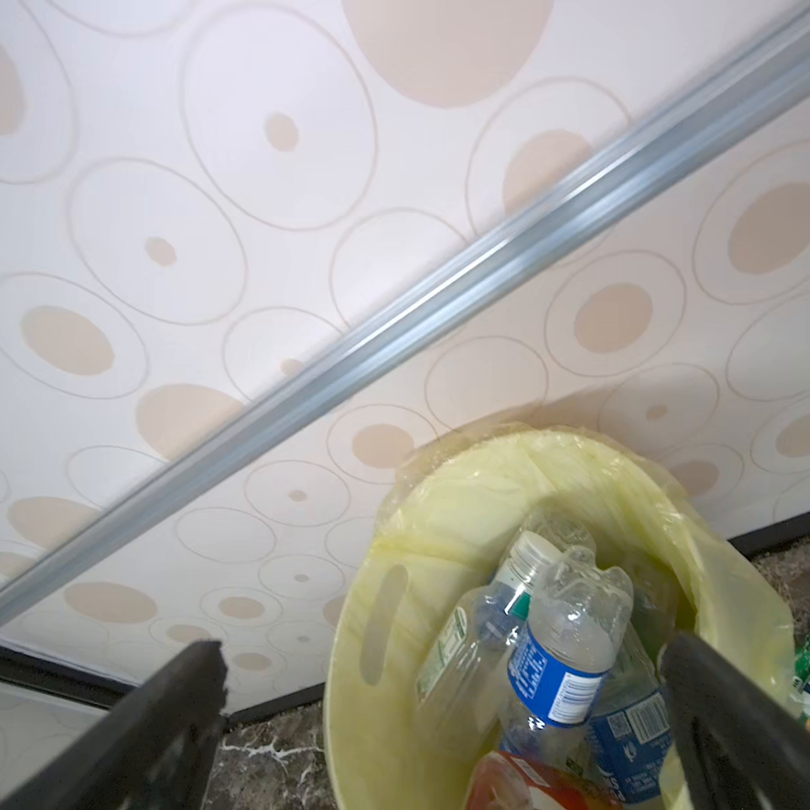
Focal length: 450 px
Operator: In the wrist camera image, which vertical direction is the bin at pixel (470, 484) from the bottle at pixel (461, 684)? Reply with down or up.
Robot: up
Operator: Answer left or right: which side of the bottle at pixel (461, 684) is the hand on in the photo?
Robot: left
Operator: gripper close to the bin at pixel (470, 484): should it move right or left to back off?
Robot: left
